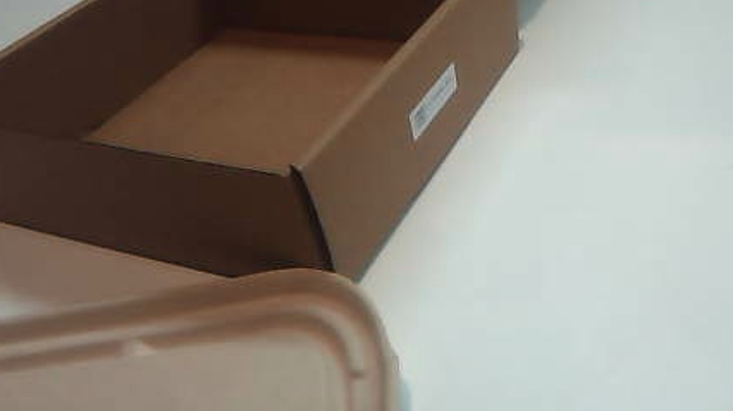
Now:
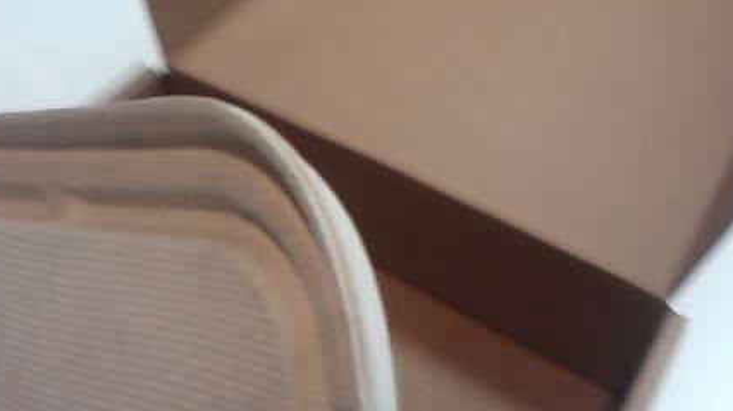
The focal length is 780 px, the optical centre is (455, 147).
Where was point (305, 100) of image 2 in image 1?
out of view
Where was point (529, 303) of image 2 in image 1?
out of view
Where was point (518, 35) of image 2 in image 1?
out of view
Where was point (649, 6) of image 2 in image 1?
out of view
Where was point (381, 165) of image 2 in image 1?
out of view
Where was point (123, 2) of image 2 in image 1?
out of view
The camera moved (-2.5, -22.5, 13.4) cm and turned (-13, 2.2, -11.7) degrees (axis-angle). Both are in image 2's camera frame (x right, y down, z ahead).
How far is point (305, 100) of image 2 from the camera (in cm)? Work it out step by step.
In image 1: out of view, so can't triangulate
Depth by eye ≈ 26.9 cm
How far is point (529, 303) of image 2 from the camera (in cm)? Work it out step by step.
In image 1: out of view, so can't triangulate
Depth by eye ≈ 25.5 cm
